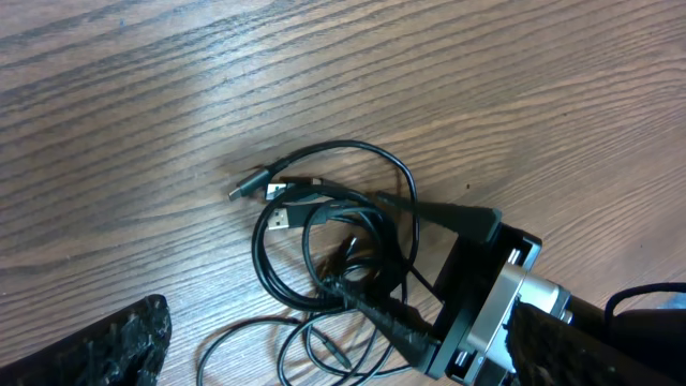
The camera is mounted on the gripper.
Between the surface at (73, 110) and the surface at (546, 84), the one more in the foreground is the surface at (73, 110).
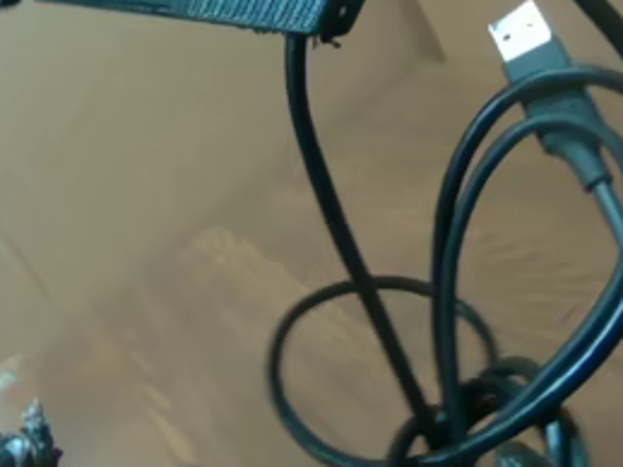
Between the surface at (68, 273) and the surface at (453, 136), the one more in the foreground is the surface at (453, 136).
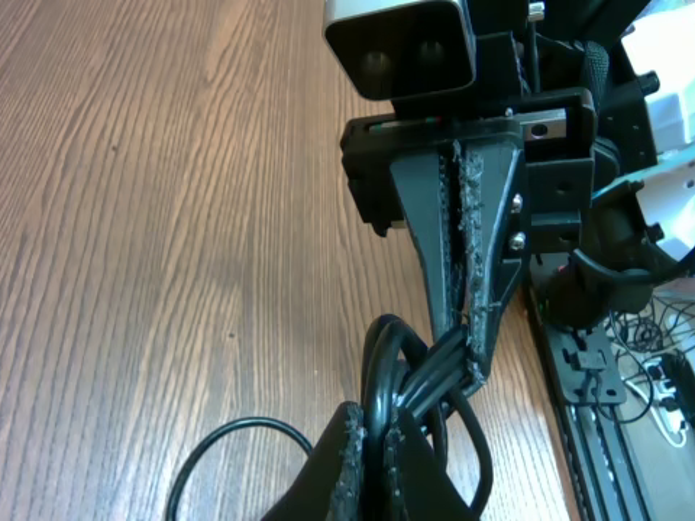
Between the surface at (7, 83) and the surface at (339, 453), the one more in the foreground is the surface at (339, 453).
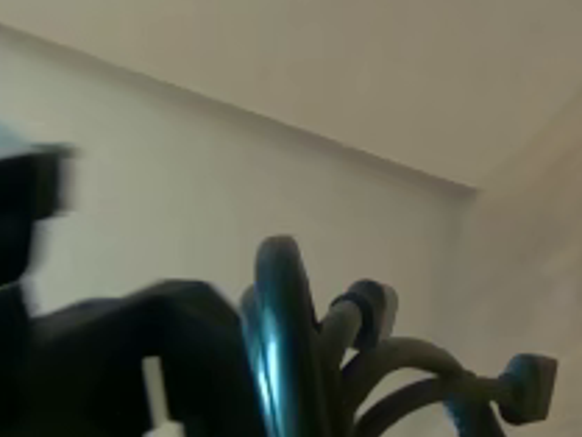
Between the surface at (502, 346) and the surface at (157, 62), the one more in the foreground is the surface at (502, 346).
